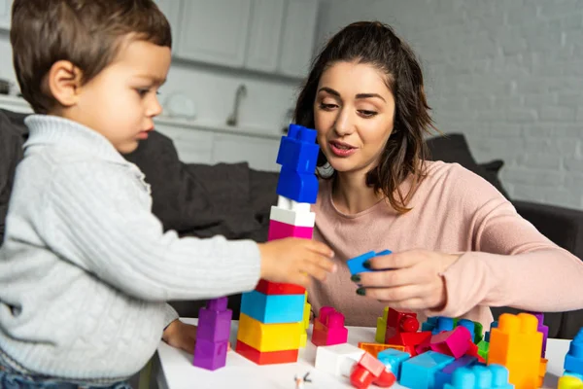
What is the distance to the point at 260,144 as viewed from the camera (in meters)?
4.86

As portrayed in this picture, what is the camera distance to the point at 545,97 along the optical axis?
3.04m

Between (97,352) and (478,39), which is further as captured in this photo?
(478,39)

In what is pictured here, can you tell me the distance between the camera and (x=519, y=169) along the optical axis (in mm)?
3182

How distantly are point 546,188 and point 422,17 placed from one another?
5.46 feet

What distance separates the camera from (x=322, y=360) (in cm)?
84

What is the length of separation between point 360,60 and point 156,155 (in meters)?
1.03

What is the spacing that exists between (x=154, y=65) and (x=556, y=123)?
8.70 ft

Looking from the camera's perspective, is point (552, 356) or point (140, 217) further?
point (552, 356)

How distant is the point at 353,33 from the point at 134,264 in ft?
2.84

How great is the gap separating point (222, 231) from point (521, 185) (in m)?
1.83

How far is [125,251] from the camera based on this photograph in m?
0.69

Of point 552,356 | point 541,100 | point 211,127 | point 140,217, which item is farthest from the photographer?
point 211,127

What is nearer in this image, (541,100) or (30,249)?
(30,249)

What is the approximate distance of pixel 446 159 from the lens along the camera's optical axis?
2.50 m

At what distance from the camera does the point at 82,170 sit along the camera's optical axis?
71 centimetres

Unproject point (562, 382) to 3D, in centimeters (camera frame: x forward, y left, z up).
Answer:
(82, -37, -26)

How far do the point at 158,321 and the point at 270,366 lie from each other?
171mm

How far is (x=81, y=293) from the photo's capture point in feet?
2.36

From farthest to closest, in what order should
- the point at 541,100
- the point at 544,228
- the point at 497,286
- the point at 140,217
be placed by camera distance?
the point at 541,100, the point at 544,228, the point at 497,286, the point at 140,217

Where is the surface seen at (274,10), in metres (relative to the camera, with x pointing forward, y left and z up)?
(4.95, 0.14, 1.52)

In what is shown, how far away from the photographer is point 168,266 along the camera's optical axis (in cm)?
69

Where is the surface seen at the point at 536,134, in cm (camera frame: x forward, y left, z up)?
(308, -126, 31)
